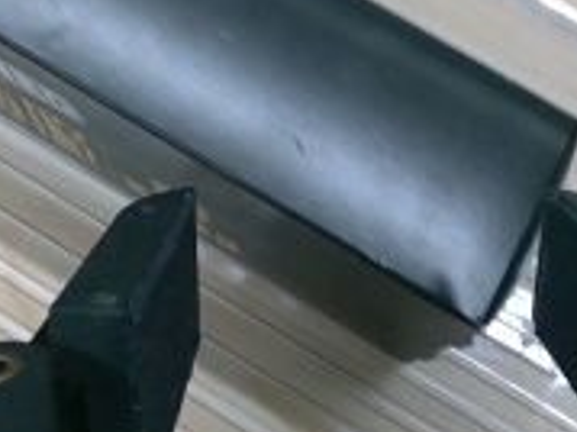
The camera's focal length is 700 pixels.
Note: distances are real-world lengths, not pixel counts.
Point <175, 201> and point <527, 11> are 0.167 m apart.
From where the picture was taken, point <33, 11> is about 0.130 m away.
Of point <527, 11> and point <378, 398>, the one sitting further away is point <527, 11>.
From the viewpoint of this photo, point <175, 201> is 0.094 m away.
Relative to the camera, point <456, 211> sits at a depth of 0.122 m.
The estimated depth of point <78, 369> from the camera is 0.071 m.
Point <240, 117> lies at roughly 0.126 m from the camera.
